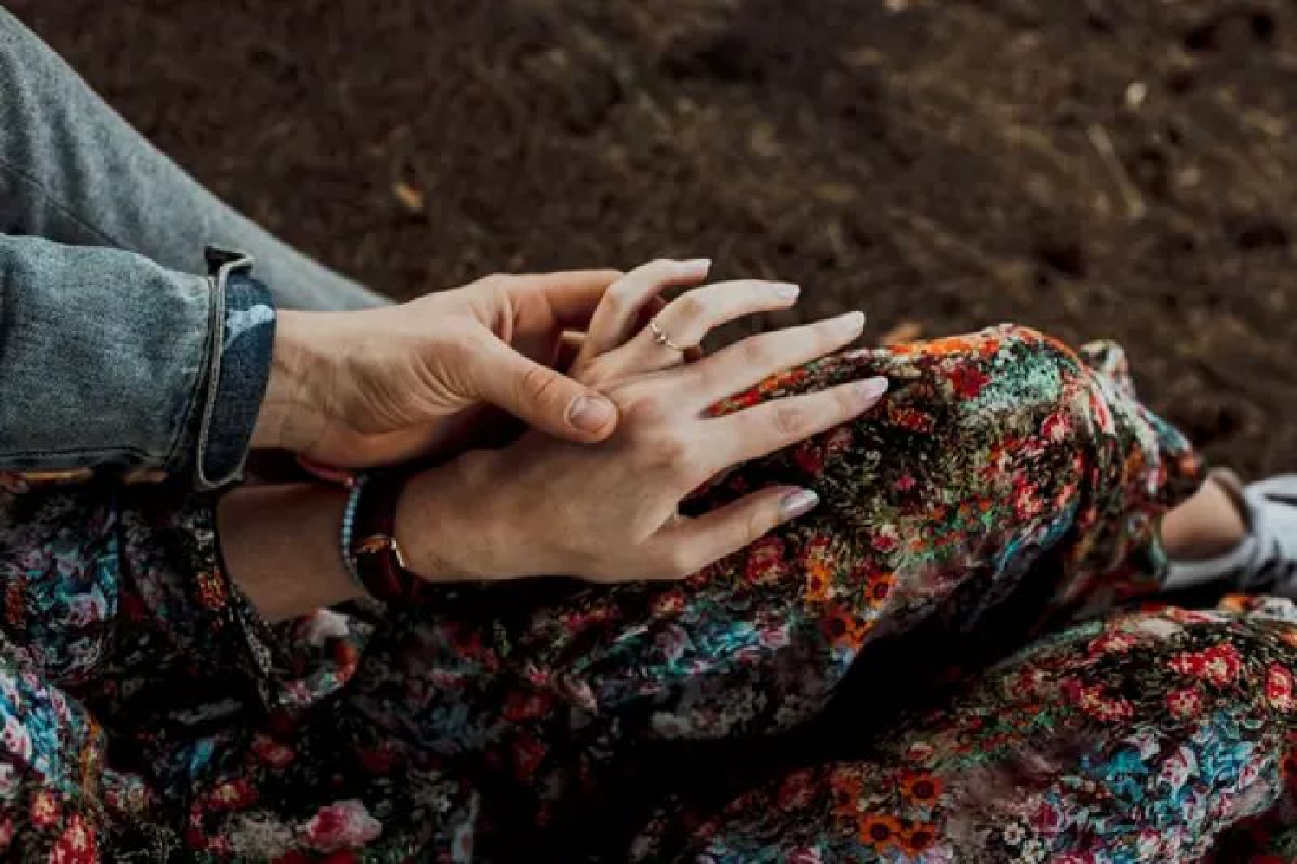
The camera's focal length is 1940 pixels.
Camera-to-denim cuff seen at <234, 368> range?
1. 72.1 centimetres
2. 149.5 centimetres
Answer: 1
